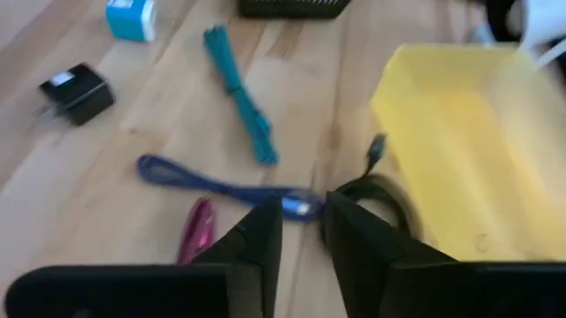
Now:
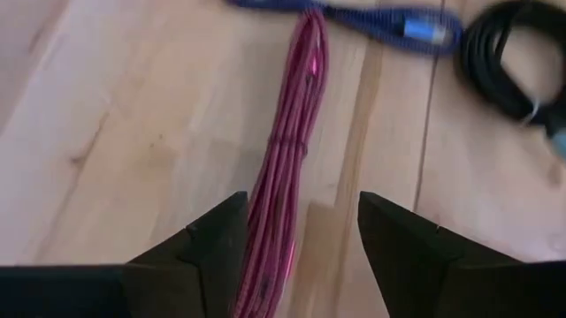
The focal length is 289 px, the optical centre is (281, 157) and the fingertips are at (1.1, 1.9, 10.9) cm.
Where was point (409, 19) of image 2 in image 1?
[284, 198]
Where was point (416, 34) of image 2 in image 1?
[290, 207]
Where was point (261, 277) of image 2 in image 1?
out of view
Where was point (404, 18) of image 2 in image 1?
[281, 197]
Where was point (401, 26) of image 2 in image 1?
[278, 202]
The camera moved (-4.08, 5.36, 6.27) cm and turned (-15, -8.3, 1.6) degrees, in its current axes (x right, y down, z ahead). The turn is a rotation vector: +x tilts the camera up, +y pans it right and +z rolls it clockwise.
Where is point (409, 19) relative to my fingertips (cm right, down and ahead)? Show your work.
Match in image 1: (284, 198)
Lens distortion: small
With the camera's turn undone = (284, 198) rotated by (15, 8.3, -1.6) degrees = (326, 121)
Disparity in y = 121 - 19 = 102 px
Pixels from centre = 121 - 157 = -36 px
Depth = (focal length * move down - pixels from centre * move ahead) / disparity = (289 * 5.36 - (-36) * 6.27) / 102 = (1549.04 - (-225.72)) / 102 = 1774.76 / 102 = 17.4 cm
Right of the camera = (x - centre x) * depth / focal length = (409 - 281) * 17.4 / 289 = 7.7 cm
Down from the camera = (y - centre y) * depth / focal length = (19 - 157) * 17.4 / 289 = -8.3 cm
From the fingertips = (right, down, depth) - fingertips = (7.7, -8.3, 17.4) - (1.1, 1.9, 10.9) = (6.6, -10.2, 6.5) cm
Between the fingers? no
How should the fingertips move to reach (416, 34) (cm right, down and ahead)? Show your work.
Match in image 1: (290, 207)
Lens distortion: small
With the camera's turn undone = (290, 207) rotated by (15, 8.3, -1.6) degrees = (333, 130)
Disparity in y = 130 - 34 = 96 px
Pixels from centre = 130 - 157 = -27 px
Depth = (focal length * move down - pixels from centre * move ahead) / disparity = (289 * 5.36 - (-27) * 6.27) / 96 = (1549.04 - (-169.29)) / 96 = 1718.33 / 96 = 17.9 cm
Right of the camera ~ 8.5 cm
Down from the camera ~ -7.7 cm
From the fingertips = (right, down, depth) - fingertips = (8.5, -7.7, 17.9) - (1.1, 1.9, 10.9) = (7.4, -9.6, 7.0) cm
Between the fingers? no
